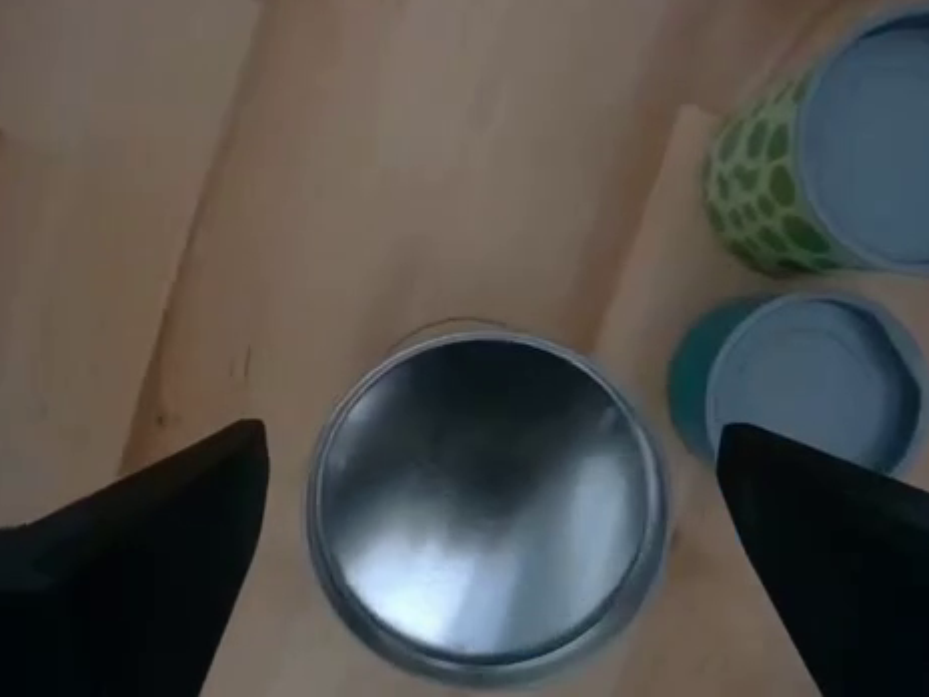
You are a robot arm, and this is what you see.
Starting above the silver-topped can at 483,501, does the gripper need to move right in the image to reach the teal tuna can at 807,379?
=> yes
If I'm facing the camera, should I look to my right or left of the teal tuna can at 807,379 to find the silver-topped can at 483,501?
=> right
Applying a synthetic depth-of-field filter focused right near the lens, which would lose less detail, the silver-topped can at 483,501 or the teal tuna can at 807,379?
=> the silver-topped can
